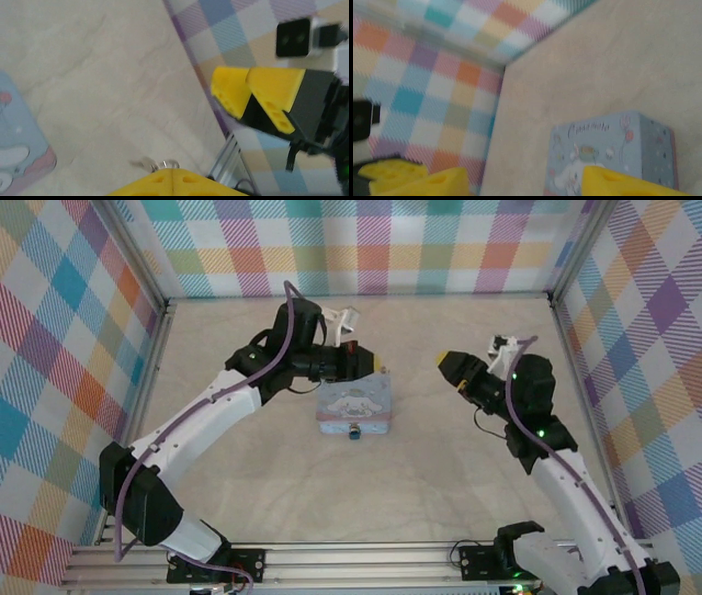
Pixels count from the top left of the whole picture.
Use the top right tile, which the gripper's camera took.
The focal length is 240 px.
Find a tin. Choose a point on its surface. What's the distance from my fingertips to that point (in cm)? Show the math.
Where the fingertips would meet: at (523, 178), depth ~ 9.3 cm
Tin: at (614, 152), depth ~ 29.6 cm
Forward = object depth - fingertip depth = 29.6 - 9.3 = 20.3 cm
Right of the fingertips ~ 11.6 cm
Down from the fingertips ~ 4.4 cm
Straight-line distance = sqrt(forward**2 + right**2 + down**2) = sqrt(20.3**2 + 11.6**2 + 4.4**2) = 23.8 cm
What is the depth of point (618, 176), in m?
0.080
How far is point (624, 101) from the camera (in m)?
0.401
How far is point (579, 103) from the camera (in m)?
0.499
